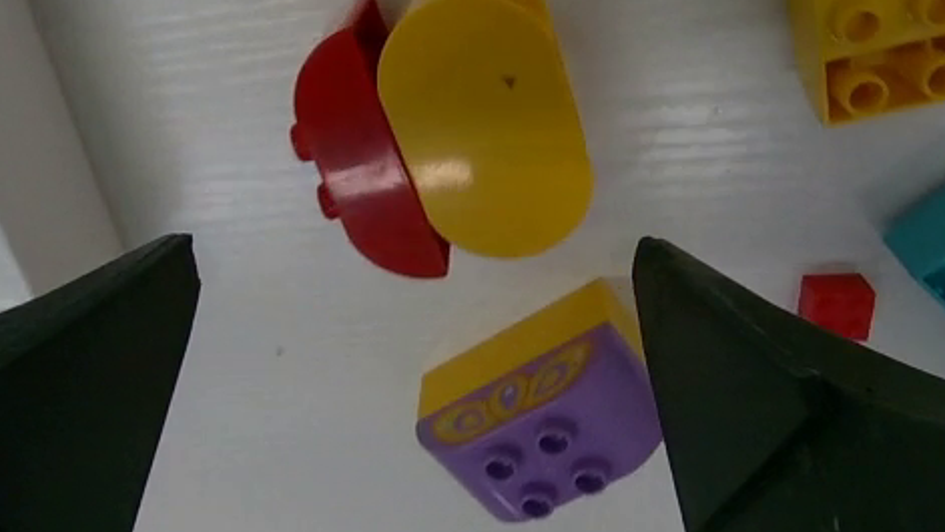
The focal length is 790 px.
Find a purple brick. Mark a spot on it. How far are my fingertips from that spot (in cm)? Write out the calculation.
Where the fingertips would meet: at (411, 256), depth: about 14.9 cm
Purple brick: at (566, 446), depth: about 19.0 cm
Ahead = object depth - fingertip depth = 19.0 - 14.9 = 4.1 cm
Right of the fingertips: about 3.6 cm
Down from the fingertips: about 5.2 cm
Total distance = sqrt(ahead^2 + right^2 + down^2) = sqrt(4.1^2 + 3.6^2 + 5.2^2) = 7.5 cm
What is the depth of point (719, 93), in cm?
19.3
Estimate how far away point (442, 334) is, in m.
0.230
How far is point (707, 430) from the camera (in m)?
0.108
